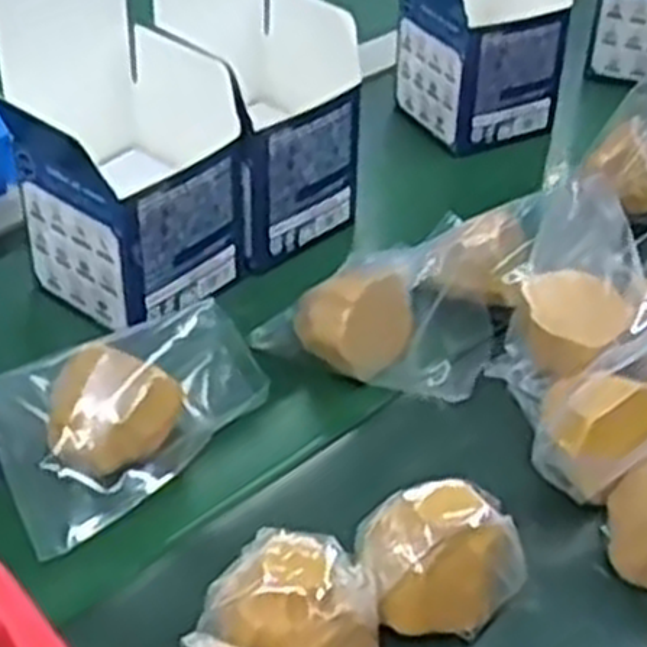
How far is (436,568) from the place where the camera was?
1.335ft

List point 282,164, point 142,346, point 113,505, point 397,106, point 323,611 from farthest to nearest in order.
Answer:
point 397,106 > point 282,164 > point 142,346 > point 113,505 > point 323,611

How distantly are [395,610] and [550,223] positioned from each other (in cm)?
21.4

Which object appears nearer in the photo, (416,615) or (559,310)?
(416,615)

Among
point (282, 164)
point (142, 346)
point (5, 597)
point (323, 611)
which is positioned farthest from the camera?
point (282, 164)

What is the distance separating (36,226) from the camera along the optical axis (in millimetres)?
555

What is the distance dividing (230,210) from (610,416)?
21.7 centimetres

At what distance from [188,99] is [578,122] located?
1.176 feet

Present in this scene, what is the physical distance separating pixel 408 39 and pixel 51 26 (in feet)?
0.87

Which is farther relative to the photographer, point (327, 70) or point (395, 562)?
point (327, 70)

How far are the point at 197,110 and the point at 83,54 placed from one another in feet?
0.20

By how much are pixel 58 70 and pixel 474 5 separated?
0.31 metres

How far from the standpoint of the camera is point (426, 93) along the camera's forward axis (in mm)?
700

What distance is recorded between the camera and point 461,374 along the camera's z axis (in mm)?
526

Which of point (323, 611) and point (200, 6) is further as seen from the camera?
point (200, 6)

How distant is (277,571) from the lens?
0.39 m

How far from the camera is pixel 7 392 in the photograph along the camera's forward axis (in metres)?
0.49

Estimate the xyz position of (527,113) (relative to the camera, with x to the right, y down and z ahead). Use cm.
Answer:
(13.3, -13.7, 70.3)

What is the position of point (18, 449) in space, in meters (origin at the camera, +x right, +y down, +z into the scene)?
(-0.130, 0.053, 0.476)

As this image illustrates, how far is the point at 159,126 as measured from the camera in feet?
1.91

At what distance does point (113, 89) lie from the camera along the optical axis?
57.3cm

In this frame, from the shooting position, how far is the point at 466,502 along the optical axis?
41.2cm

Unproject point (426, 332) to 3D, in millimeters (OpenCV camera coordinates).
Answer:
(54, 4, 570)
